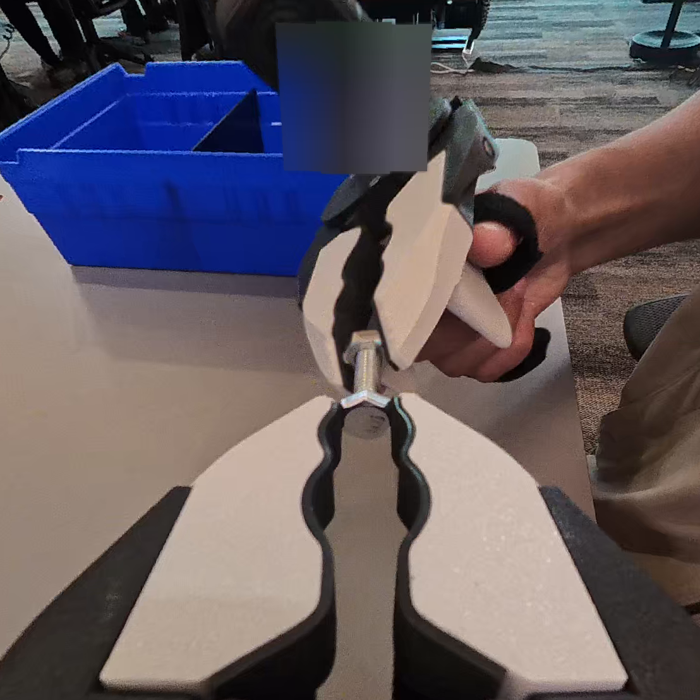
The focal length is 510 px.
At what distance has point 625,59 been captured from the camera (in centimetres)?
329.0

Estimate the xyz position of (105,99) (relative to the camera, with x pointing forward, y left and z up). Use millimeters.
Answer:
(558, 235, 233)

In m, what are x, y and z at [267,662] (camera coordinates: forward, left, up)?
(0.060, 0.011, -0.041)

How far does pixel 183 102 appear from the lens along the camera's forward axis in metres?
0.577

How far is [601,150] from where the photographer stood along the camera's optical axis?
1.018 feet

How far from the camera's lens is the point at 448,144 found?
0.675 feet

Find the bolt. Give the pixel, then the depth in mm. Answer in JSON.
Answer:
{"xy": [364, 419], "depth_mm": 135}

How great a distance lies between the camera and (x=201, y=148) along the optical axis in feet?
1.446

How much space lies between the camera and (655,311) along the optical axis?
440 mm

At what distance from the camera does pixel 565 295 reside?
160.5cm

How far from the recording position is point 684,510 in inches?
10.10

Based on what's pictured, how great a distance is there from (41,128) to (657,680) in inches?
21.98

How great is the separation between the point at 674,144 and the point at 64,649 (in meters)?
0.381
